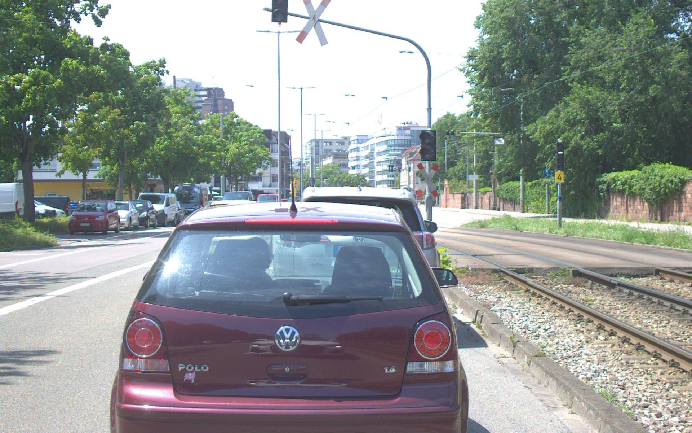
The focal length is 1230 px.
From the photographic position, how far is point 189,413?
5.19m

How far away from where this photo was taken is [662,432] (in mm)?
7943

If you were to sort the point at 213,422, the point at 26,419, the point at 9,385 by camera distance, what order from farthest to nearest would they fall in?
the point at 9,385
the point at 26,419
the point at 213,422

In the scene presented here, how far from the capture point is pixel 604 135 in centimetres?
6649

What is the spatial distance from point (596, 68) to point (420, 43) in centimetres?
4201

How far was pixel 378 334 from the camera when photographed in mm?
5227

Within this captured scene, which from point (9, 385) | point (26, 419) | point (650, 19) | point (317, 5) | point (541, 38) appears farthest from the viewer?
point (541, 38)

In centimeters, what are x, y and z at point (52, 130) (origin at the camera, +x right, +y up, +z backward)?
(-1179, 331, -5007)

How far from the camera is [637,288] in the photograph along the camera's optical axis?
785 inches

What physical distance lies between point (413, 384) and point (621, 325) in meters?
9.17

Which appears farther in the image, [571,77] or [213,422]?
[571,77]

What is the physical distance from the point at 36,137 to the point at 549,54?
3615 centimetres

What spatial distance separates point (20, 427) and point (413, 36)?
75.1 feet

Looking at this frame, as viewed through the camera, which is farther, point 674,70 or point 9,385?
point 674,70

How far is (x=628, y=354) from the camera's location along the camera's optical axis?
1213 cm

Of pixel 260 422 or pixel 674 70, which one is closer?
pixel 260 422

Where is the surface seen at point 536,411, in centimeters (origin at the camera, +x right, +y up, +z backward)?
(140, -143, -898)

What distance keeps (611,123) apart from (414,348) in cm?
6453

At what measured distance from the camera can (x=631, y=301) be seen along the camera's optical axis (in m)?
18.4

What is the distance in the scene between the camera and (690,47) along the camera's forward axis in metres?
73.9

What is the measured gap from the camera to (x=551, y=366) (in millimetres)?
10566

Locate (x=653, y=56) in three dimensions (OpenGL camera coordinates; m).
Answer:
(16.74, 8.36, -66.67)

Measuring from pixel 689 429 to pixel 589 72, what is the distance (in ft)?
207
